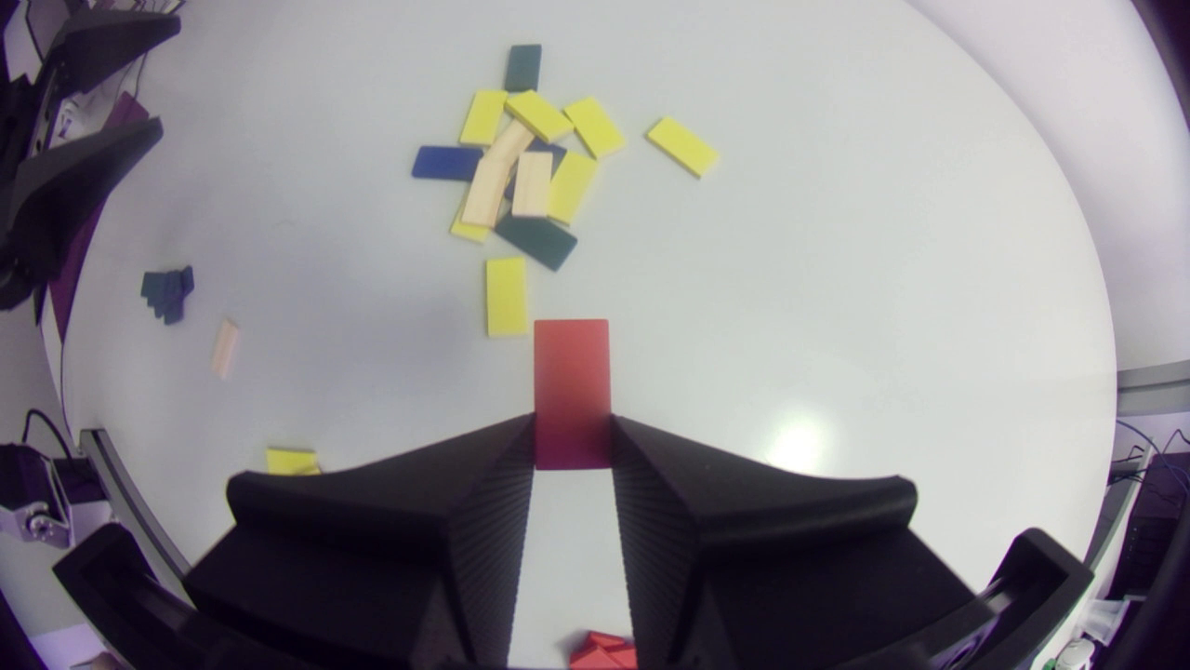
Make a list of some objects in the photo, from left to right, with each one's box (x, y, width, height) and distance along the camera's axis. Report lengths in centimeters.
light wooden block: [212, 318, 28, 62], 22.5 cm
yellow block: [266, 447, 55, 29], 20.8 cm
blue block: [412, 146, 71, 35], 24.0 cm
yellow block: [450, 196, 42, 48], 23.1 cm
yellow block: [459, 90, 49, 56], 24.3 cm
light wooden block: [460, 157, 50, 71], 22.9 cm
light wooden block: [484, 119, 51, 46], 24.0 cm
yellow block: [486, 257, 43, 80], 22.6 cm
dark green block: [495, 213, 82, 59], 23.0 cm
dark green block: [504, 45, 38, 47], 25.2 cm
yellow block: [506, 90, 68, 53], 24.0 cm
light wooden block: [511, 152, 42, 65], 23.0 cm
yellow block: [547, 151, 51, 74], 23.4 cm
yellow block: [563, 98, 62, 61], 24.0 cm
yellow block: [647, 116, 72, 62], 24.0 cm

